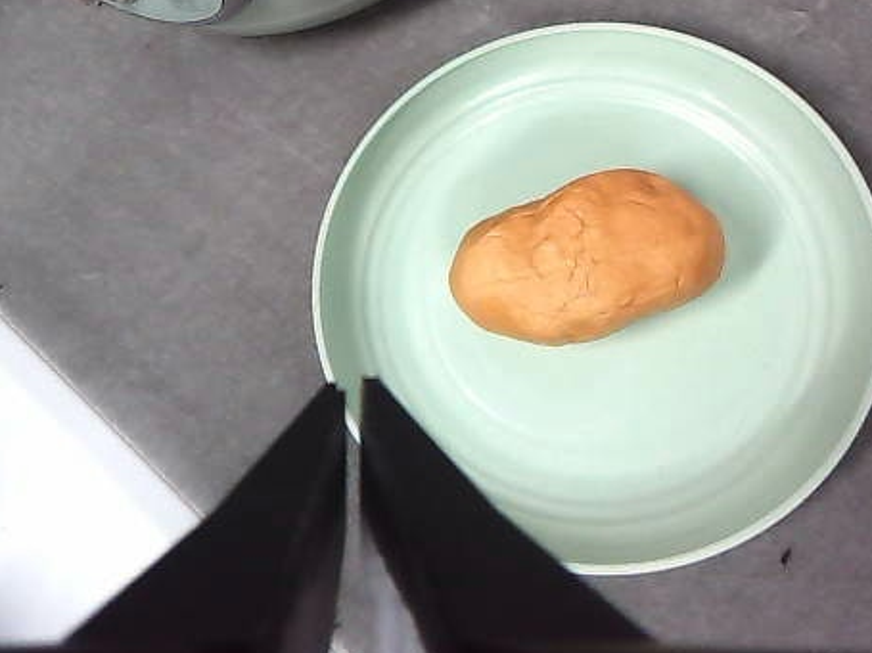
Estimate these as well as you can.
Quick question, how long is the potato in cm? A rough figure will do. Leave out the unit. 9
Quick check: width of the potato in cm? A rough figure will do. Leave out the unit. 5
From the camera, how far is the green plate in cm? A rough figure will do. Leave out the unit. 31
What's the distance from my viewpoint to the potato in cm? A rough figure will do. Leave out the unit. 28
